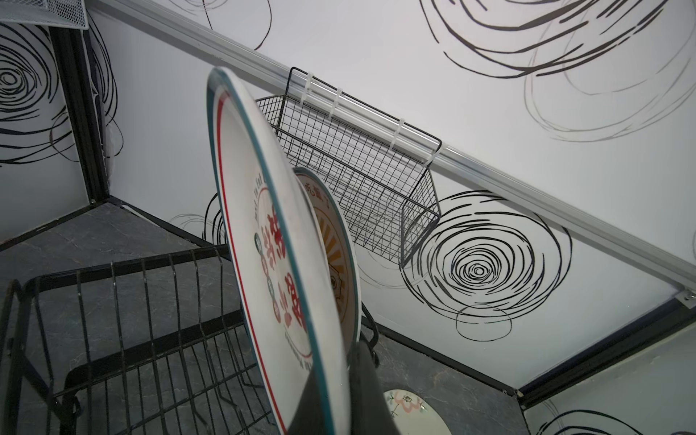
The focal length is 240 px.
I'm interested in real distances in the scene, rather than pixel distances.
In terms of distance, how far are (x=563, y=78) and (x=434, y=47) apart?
0.18 meters

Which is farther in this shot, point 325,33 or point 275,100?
point 275,100

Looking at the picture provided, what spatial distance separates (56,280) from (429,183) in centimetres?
47.3

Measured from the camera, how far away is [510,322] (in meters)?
0.55

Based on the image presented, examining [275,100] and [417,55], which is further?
[275,100]

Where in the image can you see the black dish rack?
[150,339]

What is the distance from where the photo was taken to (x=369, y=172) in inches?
17.25

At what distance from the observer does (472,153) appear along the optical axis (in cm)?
40.6

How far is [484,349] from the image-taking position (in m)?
0.60

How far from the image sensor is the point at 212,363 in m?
0.42

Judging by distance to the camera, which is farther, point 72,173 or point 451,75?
point 72,173

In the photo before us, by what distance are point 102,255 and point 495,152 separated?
75.9 centimetres

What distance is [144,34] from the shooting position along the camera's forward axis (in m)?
0.45

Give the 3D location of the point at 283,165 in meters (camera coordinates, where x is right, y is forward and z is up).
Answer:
(-0.015, 0.063, 0.012)

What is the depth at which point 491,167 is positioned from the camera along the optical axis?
39.9 centimetres

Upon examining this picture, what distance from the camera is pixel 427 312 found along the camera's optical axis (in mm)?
595

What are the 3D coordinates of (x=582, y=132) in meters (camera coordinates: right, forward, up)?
(0.362, 0.362, 0.118)

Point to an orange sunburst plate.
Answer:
(335,264)

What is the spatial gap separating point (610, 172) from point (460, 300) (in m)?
0.34
